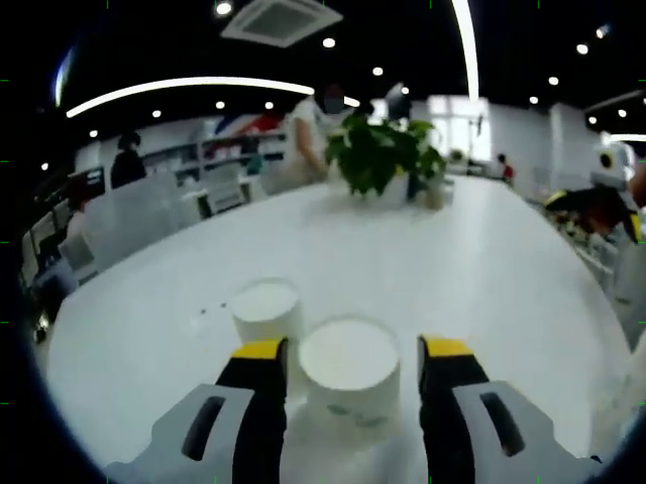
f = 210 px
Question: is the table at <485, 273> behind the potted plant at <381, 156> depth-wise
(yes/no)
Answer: no

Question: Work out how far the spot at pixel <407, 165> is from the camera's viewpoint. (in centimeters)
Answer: 57.7 cm

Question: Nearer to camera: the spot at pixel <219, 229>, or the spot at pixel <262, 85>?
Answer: the spot at pixel <219, 229>

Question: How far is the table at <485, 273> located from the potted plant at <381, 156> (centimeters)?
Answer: 39.3 cm

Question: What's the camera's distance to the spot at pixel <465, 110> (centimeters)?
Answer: 382.8 cm

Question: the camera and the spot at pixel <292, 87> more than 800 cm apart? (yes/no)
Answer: no

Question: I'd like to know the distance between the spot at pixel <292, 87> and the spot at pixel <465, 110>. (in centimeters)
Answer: 403.0 cm

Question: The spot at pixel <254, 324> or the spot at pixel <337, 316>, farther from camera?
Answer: the spot at pixel <337, 316>

